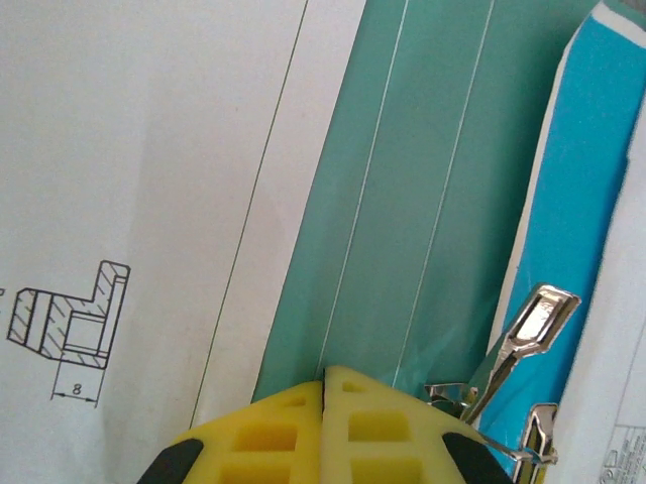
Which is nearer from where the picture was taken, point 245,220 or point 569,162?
point 245,220

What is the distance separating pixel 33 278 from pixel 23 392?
26 mm

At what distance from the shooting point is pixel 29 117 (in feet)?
0.232

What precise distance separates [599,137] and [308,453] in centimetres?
11.0

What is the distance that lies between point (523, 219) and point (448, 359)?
42 mm

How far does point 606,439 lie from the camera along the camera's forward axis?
12.2 centimetres

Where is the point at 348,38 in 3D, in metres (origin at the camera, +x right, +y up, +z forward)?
(0.007, 0.046, 0.088)

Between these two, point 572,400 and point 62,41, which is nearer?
point 62,41

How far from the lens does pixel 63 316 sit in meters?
0.076

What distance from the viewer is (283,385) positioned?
3.68 inches

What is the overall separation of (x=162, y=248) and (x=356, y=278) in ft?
0.144

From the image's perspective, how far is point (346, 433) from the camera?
0.064 metres

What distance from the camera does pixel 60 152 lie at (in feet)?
0.235

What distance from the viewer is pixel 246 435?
6.8 cm

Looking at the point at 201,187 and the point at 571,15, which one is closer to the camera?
the point at 201,187

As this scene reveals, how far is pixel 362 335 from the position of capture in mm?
97

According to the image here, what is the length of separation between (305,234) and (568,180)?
7.4 centimetres

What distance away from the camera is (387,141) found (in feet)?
0.300

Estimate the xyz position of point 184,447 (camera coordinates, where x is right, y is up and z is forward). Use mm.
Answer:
(-21, -32, 62)

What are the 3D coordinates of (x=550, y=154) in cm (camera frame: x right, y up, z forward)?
(6.2, 2.4, 10.5)
